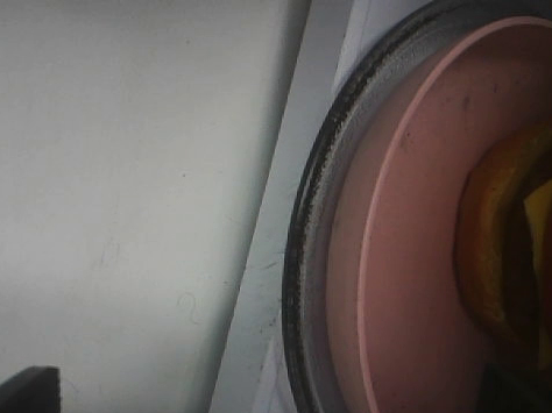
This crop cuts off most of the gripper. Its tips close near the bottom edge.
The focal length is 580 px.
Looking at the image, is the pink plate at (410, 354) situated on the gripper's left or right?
Right, as far as I can tell.
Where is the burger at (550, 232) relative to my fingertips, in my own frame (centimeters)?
11.1 cm to the right, 0.1 cm up and 11.1 cm forward in the hand's frame.
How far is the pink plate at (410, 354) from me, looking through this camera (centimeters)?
26.2 cm or so.
